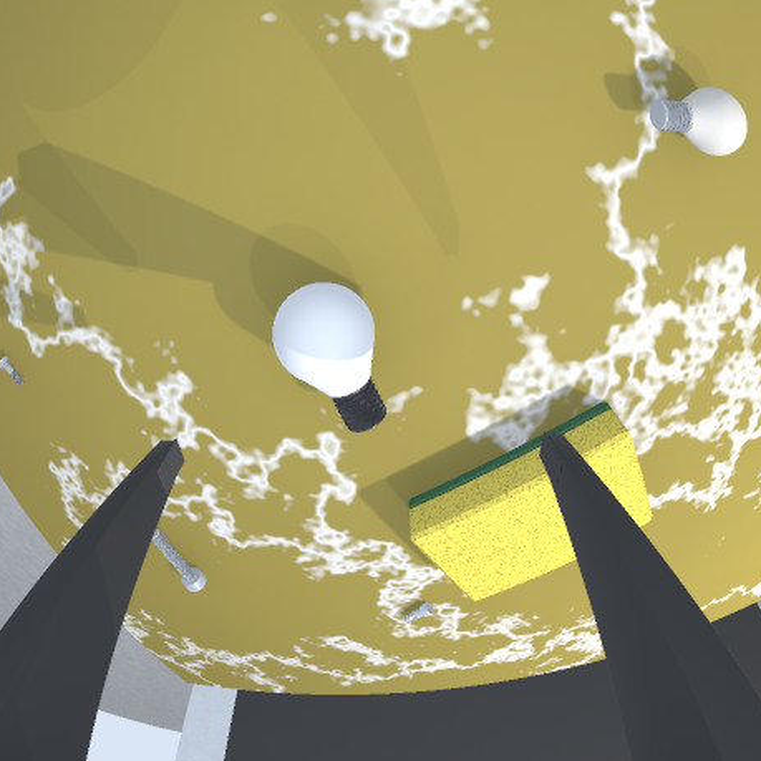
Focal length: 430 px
Operator: Left or right: where is the bolt located at 418,612 relative to the jaws? Tell me briefly.
Robot: Right!
Operator: Which one's closer to my fingers, the sponge or the bolt located at 189,574? Answer in a sentence.
Robot: It's the sponge.
Operator: Which way, and how far, should the hand shift sideways to be centered on the bulb located at 703,120? Tell me briefly.
Robot: Close to 11.9 cm to the right.
Operator: Is the arm lined up on the bulb located at 332,348, give or take 3.7 cm? (Y/N)
Robot: Y
Operator: Could you tell me the side and height adjustment to line the gripper up with the point at 736,539? Reply in plain English.
Robot: Needs 28.3 cm to the right and 15.5 cm down to point at the point at 736,539.
Operator: What is the separation between the fingertips and the bolt located at 10,370? Tell me briefly.
Robot: 20.0 cm.
Operator: Looking through the gripper camera, what's the vertical distance between the gripper's aim line and the point at 282,141? Tell me briefly.
Robot: A correction of 8.4 cm up.
